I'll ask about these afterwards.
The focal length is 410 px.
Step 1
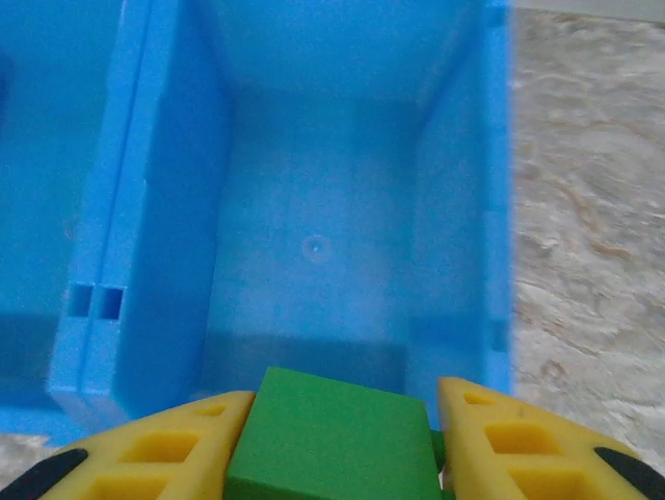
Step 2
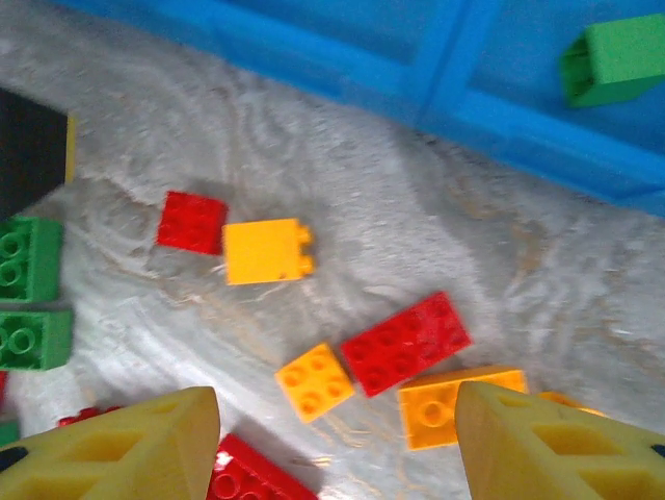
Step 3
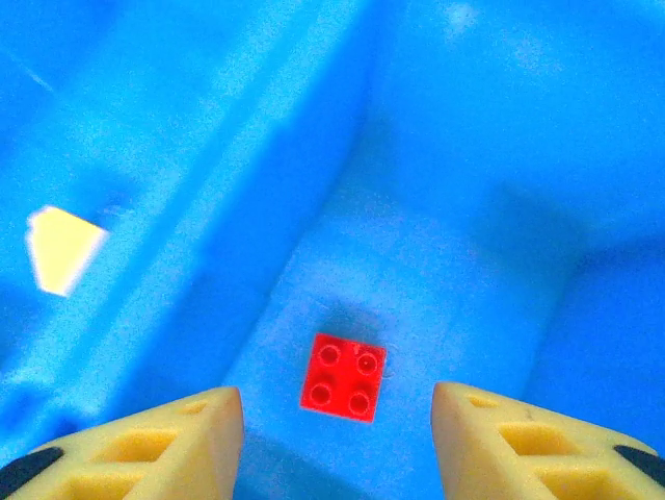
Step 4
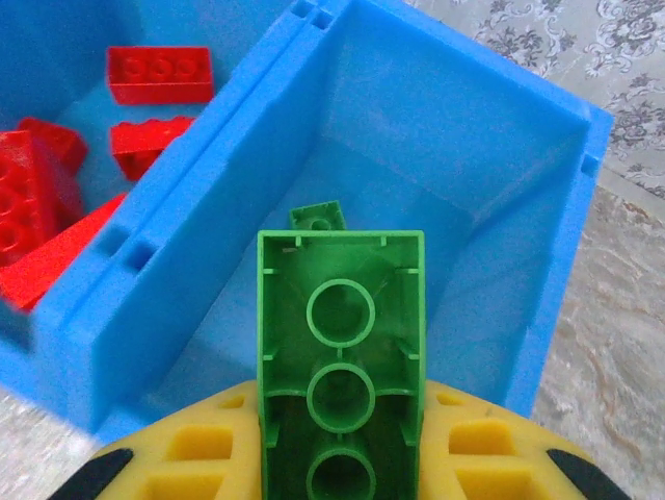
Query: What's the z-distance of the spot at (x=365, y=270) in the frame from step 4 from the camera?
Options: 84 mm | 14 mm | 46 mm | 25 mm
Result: 84 mm
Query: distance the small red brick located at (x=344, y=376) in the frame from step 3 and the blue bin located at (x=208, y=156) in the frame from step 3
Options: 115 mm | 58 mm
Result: 115 mm
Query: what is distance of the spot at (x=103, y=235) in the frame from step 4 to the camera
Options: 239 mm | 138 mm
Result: 138 mm
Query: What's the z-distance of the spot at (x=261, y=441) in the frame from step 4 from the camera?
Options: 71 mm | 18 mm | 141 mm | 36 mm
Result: 71 mm
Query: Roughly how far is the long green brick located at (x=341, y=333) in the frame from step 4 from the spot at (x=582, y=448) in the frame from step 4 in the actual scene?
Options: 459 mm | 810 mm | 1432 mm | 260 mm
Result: 260 mm
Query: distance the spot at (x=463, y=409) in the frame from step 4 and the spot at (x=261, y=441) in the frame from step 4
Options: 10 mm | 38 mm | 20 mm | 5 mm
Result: 38 mm
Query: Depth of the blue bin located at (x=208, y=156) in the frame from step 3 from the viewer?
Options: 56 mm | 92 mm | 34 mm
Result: 92 mm
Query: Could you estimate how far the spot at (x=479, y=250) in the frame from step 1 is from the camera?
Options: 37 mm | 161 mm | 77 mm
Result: 161 mm
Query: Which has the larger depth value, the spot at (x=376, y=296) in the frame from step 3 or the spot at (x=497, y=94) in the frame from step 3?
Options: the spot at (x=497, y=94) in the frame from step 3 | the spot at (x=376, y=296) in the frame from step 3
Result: the spot at (x=376, y=296) in the frame from step 3
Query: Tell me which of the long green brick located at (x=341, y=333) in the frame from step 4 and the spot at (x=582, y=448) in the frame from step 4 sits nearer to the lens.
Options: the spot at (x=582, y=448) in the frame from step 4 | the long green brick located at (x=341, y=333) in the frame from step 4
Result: the long green brick located at (x=341, y=333) in the frame from step 4
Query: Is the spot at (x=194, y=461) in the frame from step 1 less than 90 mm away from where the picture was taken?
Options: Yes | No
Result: Yes
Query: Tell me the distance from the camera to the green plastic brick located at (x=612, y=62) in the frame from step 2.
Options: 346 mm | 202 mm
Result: 202 mm
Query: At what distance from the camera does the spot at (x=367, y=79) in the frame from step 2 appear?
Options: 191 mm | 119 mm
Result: 191 mm
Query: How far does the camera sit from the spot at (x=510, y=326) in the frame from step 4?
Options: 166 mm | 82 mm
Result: 166 mm
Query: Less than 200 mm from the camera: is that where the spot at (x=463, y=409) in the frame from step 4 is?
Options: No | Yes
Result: Yes
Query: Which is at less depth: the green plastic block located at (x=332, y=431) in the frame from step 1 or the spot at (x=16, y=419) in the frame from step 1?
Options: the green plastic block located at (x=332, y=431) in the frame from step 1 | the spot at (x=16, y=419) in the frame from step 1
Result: the green plastic block located at (x=332, y=431) in the frame from step 1
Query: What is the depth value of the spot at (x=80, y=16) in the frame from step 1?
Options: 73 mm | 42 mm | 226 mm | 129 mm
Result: 226 mm
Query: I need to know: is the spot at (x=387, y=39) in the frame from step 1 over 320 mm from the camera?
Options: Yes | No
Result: No
